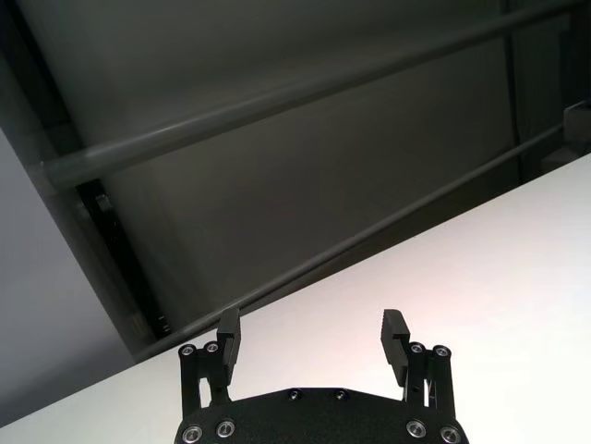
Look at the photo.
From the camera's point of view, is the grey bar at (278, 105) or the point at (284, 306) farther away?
grey bar at (278, 105)
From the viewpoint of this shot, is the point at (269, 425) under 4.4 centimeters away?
no
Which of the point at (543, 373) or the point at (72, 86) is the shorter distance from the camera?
point at (543, 373)
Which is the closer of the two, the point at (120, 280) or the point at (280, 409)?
point at (280, 409)
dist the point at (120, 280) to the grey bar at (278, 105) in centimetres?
50.6
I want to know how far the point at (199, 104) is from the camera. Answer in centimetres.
79.8
